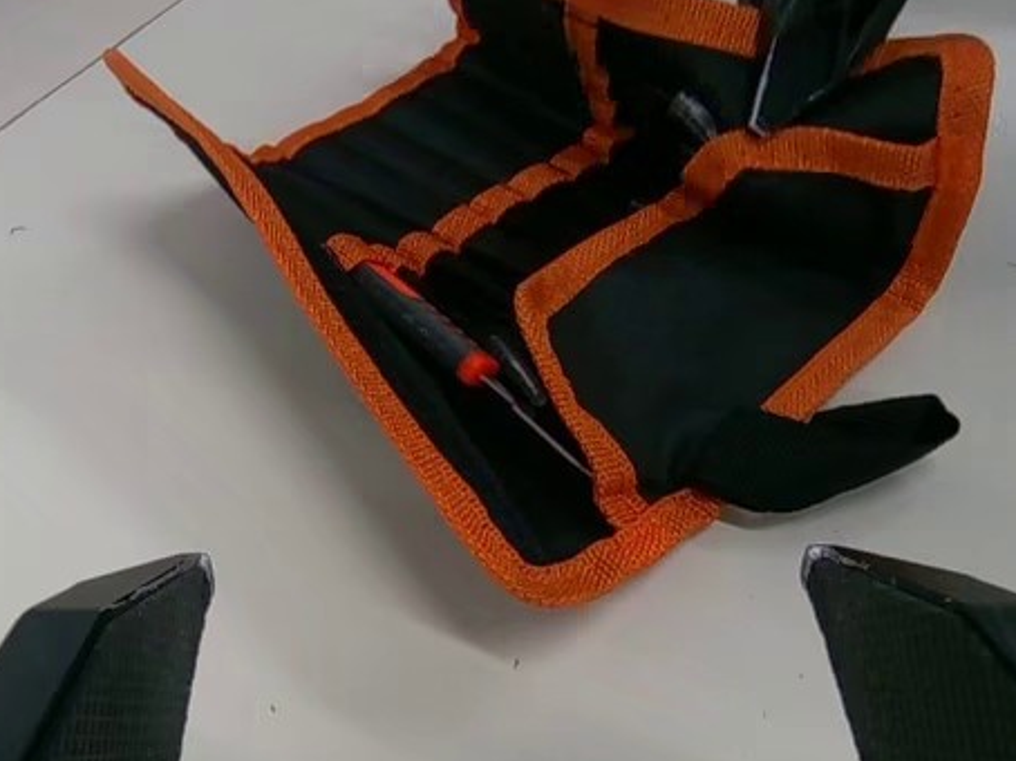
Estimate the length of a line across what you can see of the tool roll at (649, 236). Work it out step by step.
Physical size ≈ 15.2 cm
Opposite edges: (322, 335), (986, 134)
Apparent size = √((986 - 322)² + (335 - 134)²) = 694 px
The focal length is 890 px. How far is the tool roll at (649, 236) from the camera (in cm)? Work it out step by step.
Distance from the camera = focal length · physical size / apparent size = 890 · 15.2 / 694 = 19.5 cm
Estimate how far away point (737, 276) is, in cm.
21.5
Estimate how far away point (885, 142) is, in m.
0.20
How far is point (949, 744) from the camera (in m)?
0.07
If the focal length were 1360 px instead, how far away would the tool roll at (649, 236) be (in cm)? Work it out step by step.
Distance from the camera = focal length · physical size / apparent size = 1360 · 15.2 / 694 = 29.8 cm
